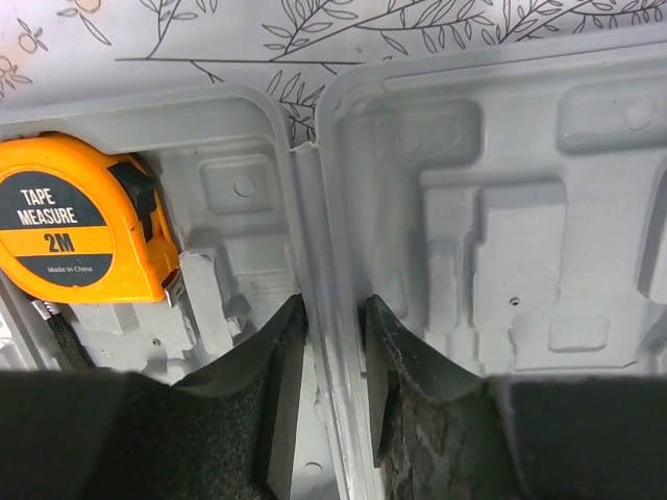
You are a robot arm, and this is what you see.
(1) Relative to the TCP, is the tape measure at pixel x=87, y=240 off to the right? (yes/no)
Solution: no
